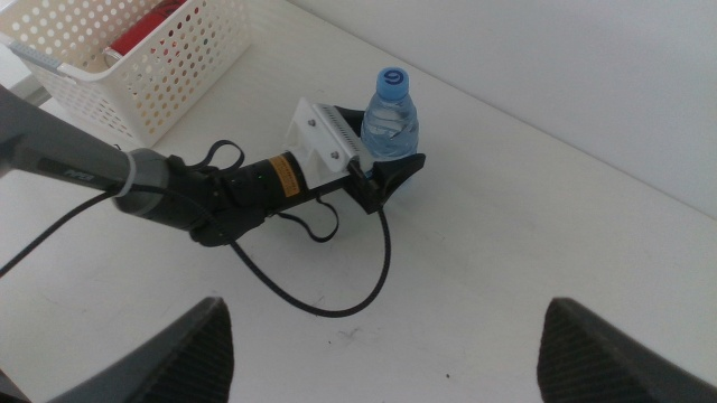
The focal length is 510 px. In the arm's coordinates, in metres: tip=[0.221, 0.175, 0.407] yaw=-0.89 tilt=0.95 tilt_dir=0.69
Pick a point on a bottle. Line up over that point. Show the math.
Bottle: pixel (390, 121)
Spot straight below the gripper: below the image
Offset right in the image: about 0.022 m
Offset up in the image: about 0.322 m
Image right, in the arm's axes = (cos(yaw), sin(yaw)) = (cos(-0.89), sin(-0.89)) = (0.629, -0.777)
Image up, in the arm's axes = (-sin(yaw), cos(yaw)) = (0.777, 0.629)
Move = offset right * image right + offset up * image up = 0.022 * (0.629, -0.777) + 0.322 * (0.777, 0.629) = (0.264, 0.185) m
Target = tip + move = (0.221, 0.175) + (0.264, 0.185) = (0.485, 0.360) m
Distance to move = sqrt(0.264^2 + 0.185^2) = 0.322 m
Already lined up (within 0.02 m)? 0.322 >= 0.02, so no
